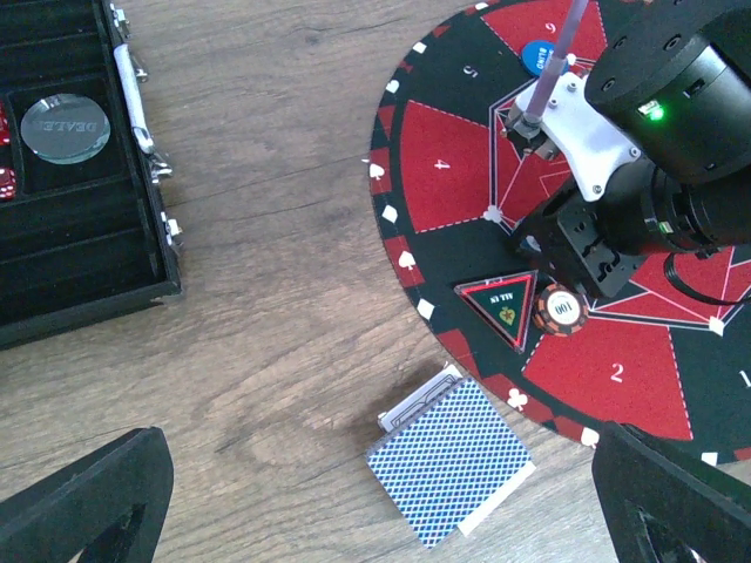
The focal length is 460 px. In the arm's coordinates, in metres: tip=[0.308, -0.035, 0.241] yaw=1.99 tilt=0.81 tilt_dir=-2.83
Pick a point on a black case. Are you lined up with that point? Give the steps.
Black case: at (87, 245)
Spot straight below the gripper: (345, 460)
Error right in the picture ~ -0.191 m
Error up in the picture ~ 0.146 m
Picture right, in the arm's axes = (cos(yaw), sin(yaw)) = (cos(1.99), sin(1.99)) = (-0.407, 0.913)
Picture up, in the arm's axes = (-sin(yaw), cos(yaw)) = (-0.913, -0.407)
Move = error right * picture right + error up * picture up = -0.191 * (-0.407, 0.913) + 0.146 * (-0.913, -0.407) = (-0.056, -0.234) m
Target = tip + move = (0.308, -0.035) + (-0.056, -0.234) = (0.252, -0.269) m
Length of the move = sqrt((-0.056)**2 + (-0.234)**2) = 0.241 m
Lined up (within 0.02 m)? 0.241 >= 0.02, so no
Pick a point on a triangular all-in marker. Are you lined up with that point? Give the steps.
Triangular all-in marker: at (501, 299)
Spot straight below the gripper: (345, 460)
Error right in the picture ~ 0.119 m
Error up in the picture ~ 0.117 m
Picture right, in the arm's axes = (cos(yaw), sin(yaw)) = (cos(1.99), sin(1.99)) = (-0.407, 0.913)
Picture up, in the arm's axes = (-sin(yaw), cos(yaw)) = (-0.913, -0.407)
Move = error right * picture right + error up * picture up = 0.119 * (-0.407, 0.913) + 0.117 * (-0.913, -0.407) = (-0.155, 0.061) m
Target = tip + move = (0.308, -0.035) + (-0.155, 0.061) = (0.153, 0.026) m
Length of the move = sqrt((-0.155)**2 + 0.061**2) = 0.167 m
Lined up (within 0.02 m)? 0.167 >= 0.02, so no
